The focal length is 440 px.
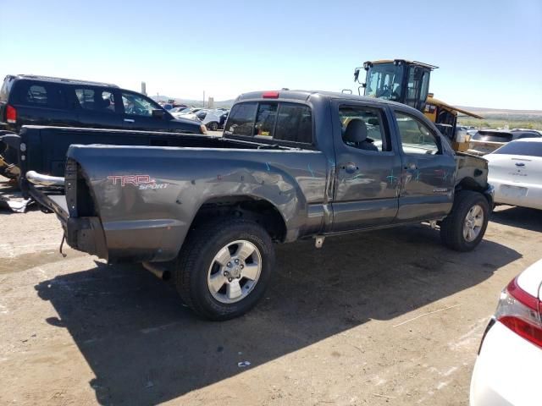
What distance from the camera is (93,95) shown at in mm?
9398

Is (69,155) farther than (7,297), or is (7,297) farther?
(7,297)

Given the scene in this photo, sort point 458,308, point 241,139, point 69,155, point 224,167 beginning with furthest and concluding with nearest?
point 241,139
point 458,308
point 224,167
point 69,155

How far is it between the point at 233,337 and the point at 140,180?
4.64 feet

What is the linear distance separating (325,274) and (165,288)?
174cm

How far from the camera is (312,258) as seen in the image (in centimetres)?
541

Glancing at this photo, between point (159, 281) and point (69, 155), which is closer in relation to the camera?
point (69, 155)

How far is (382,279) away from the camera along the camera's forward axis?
4895 mm

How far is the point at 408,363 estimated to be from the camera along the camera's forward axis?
3283 mm

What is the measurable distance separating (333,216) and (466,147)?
39.7 ft

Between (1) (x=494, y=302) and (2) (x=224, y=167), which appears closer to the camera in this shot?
(2) (x=224, y=167)

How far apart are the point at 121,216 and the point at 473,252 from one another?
5005mm

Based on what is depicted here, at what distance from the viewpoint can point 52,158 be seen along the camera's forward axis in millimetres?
4352

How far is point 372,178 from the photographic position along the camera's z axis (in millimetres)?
4566

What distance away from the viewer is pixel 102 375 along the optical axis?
114 inches

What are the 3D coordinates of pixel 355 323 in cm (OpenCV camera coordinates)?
(73, 104, 383)

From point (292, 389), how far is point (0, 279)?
9.95ft

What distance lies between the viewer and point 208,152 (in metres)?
3.43

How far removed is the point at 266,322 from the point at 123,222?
4.85ft

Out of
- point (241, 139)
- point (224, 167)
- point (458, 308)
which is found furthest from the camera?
point (241, 139)

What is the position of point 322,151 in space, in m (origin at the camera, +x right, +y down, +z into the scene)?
(0.48, -0.48, 4.16)

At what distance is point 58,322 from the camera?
3518 millimetres

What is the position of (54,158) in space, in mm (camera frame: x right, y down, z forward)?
(-2124, -436, 4359)
